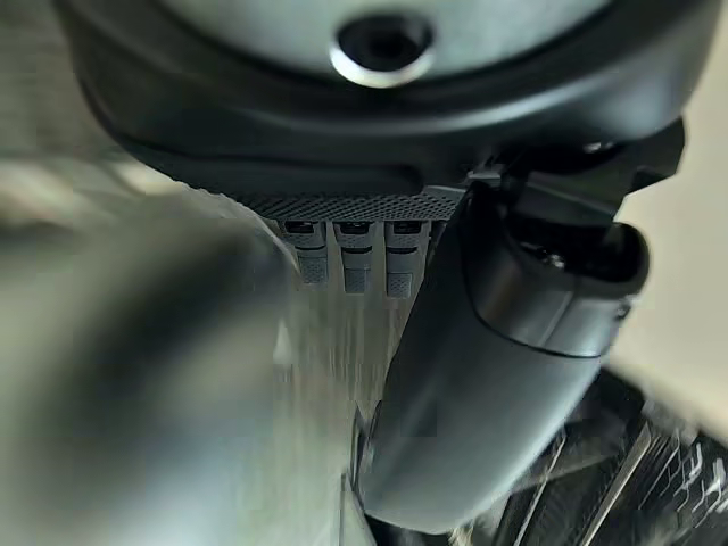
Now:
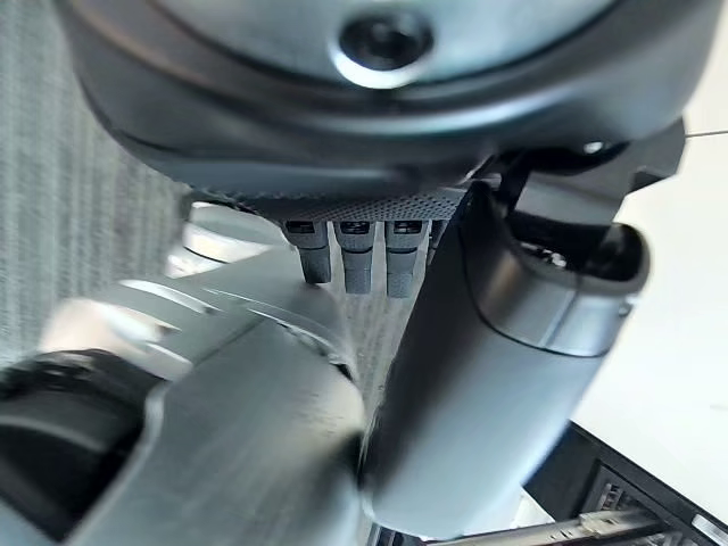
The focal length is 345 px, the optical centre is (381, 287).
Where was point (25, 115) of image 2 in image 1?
out of view
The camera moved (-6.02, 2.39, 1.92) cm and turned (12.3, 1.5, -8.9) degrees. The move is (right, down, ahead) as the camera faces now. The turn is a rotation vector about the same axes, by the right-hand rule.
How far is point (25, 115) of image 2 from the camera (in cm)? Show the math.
Same point in image 1: out of view, so can't triangulate
Depth ≈ 43.6 cm
